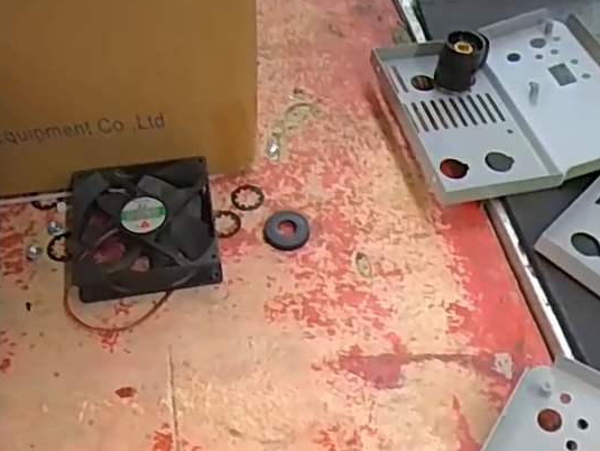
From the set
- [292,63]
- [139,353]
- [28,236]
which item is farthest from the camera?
[292,63]

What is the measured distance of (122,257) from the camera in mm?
415

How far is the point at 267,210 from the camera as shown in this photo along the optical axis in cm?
44.6

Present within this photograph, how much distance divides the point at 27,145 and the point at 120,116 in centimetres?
6.2

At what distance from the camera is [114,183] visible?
1.410 ft

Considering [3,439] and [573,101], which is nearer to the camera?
[3,439]

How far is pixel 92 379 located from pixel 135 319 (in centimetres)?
4.4

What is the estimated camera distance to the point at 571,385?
1.143 feet

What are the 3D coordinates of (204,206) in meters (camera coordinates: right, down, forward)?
(-0.066, -0.013, 0.433)

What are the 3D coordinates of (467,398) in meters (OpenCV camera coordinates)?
(0.098, 0.101, 0.370)

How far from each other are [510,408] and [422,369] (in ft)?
0.18

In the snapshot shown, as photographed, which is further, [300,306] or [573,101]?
[573,101]

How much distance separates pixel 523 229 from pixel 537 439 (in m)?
0.14

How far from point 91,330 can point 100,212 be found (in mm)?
85

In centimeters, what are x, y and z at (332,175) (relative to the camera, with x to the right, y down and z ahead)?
(2.4, -3.7, 47.1)

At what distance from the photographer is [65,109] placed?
38.2 cm

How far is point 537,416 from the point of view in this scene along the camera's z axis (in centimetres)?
34.4

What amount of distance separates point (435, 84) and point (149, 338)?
0.30m

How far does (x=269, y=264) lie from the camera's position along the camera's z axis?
1.378ft

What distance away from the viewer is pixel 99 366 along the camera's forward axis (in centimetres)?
37.0

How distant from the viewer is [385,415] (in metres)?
0.36

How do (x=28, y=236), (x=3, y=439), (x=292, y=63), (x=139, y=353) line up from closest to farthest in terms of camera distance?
1. (x=3, y=439)
2. (x=139, y=353)
3. (x=28, y=236)
4. (x=292, y=63)
